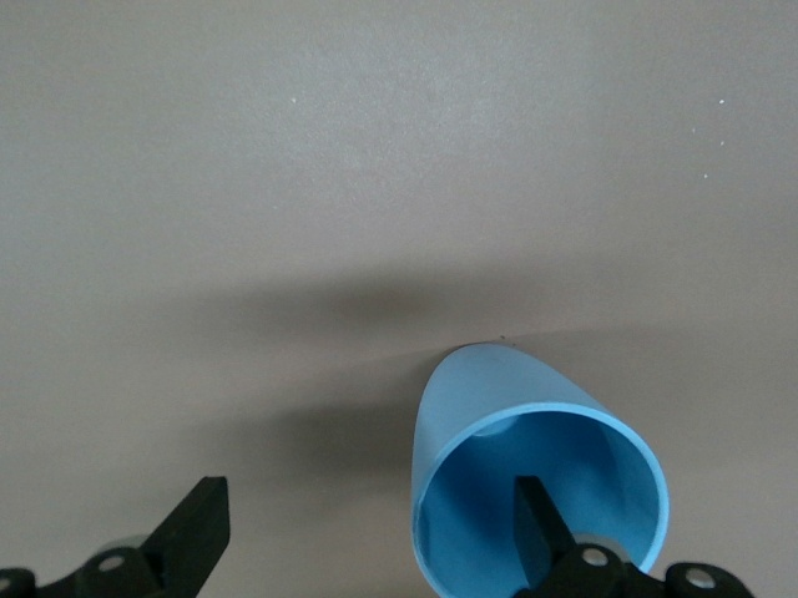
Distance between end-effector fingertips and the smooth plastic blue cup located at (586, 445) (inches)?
approximately 3.8 inches
